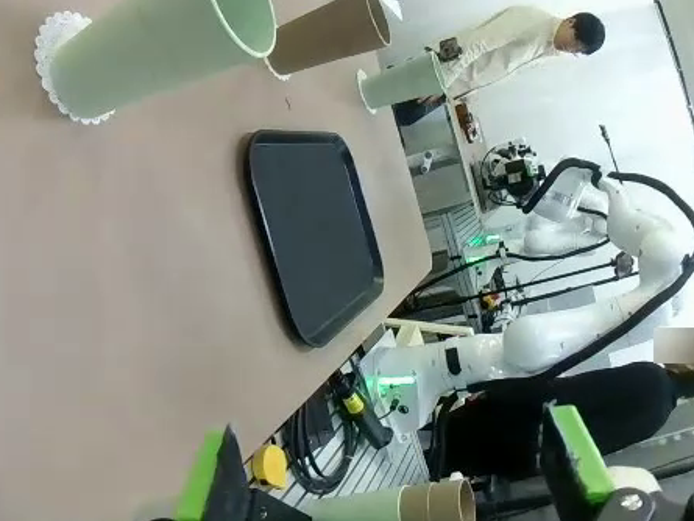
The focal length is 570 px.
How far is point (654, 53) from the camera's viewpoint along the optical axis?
289.3 cm

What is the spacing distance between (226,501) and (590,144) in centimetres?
346.7

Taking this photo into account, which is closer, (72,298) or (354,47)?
(72,298)

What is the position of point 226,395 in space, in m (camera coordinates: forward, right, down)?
(0.494, -0.109, 0.122)

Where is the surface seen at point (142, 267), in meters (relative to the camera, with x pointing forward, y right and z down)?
(0.428, -0.161, 0.007)

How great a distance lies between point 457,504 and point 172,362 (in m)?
0.490

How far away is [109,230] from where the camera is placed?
39.9 centimetres

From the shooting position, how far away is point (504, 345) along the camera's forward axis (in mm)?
1070

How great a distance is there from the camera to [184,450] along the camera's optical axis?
0.417 metres

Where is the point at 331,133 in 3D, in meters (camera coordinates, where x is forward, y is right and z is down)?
(0.878, -0.026, -0.200)

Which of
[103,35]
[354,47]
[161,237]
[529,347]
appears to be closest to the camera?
[103,35]

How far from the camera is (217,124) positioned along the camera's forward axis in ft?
1.933

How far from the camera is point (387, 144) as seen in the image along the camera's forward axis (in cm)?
124.9

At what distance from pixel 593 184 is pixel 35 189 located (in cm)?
123.2

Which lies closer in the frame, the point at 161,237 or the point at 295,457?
the point at 161,237

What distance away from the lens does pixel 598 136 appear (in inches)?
123.24

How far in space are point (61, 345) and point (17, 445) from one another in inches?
2.96

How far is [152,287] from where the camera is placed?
17.03 inches

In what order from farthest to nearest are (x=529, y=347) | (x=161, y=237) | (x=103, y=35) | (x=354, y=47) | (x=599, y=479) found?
(x=529, y=347), (x=354, y=47), (x=161, y=237), (x=103, y=35), (x=599, y=479)

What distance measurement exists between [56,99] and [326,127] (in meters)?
0.582

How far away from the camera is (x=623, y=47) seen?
2.937 m

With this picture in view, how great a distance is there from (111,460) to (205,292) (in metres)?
0.195

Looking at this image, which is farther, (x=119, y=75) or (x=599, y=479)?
(x=119, y=75)
